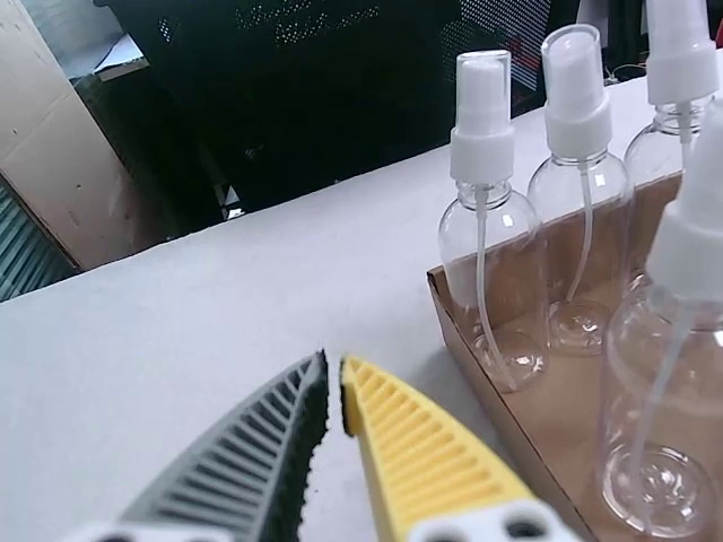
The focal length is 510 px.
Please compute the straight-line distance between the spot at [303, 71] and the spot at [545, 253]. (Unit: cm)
Estimated: 41.7 cm.
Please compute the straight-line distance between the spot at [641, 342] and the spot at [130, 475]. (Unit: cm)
Estimated: 25.0 cm.
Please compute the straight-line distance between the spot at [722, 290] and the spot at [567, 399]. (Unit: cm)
Estimated: 12.5 cm.
